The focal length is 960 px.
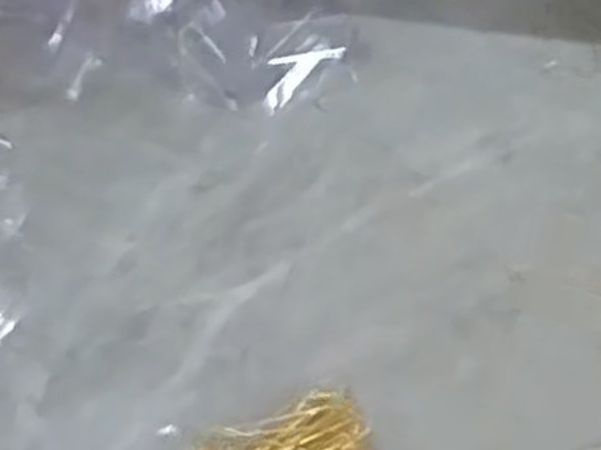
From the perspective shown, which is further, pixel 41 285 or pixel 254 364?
pixel 41 285

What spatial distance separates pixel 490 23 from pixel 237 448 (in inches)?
11.35

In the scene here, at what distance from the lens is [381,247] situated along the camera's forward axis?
44.8 centimetres

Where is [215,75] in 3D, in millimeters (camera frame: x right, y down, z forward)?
(-43, -78, 510)

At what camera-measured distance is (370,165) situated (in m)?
0.48

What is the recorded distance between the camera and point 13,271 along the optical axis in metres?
0.47

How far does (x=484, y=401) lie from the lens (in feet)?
1.28

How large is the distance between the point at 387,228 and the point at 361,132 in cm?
6.2

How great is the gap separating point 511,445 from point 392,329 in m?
0.07

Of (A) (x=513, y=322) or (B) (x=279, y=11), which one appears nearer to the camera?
(A) (x=513, y=322)

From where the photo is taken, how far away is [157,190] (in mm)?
489

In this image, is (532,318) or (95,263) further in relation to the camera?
(95,263)

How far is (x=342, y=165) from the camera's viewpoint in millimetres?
479

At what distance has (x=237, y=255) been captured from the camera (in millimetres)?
457

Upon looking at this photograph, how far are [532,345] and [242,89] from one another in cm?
20.4

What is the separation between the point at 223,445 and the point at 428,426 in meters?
0.08

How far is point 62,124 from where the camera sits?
519mm

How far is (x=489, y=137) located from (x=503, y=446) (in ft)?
0.56

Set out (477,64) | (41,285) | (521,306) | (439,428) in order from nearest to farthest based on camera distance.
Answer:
(439,428)
(521,306)
(41,285)
(477,64)

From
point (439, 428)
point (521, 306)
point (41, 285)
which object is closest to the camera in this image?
point (439, 428)

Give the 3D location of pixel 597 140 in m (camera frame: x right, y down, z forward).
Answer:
(0.150, -0.043, 0.474)

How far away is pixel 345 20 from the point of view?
52.5 cm

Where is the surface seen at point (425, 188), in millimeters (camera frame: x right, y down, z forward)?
(62, -18, 469)
